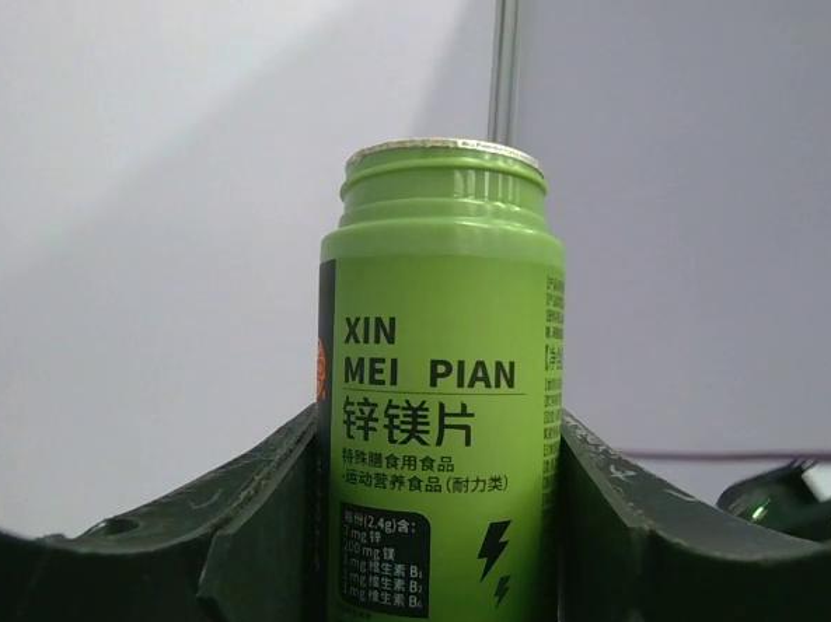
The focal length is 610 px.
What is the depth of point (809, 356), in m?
0.742
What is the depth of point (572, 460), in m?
0.110
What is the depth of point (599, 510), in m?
0.091
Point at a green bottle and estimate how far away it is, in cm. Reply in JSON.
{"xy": [440, 269], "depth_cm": 10.0}
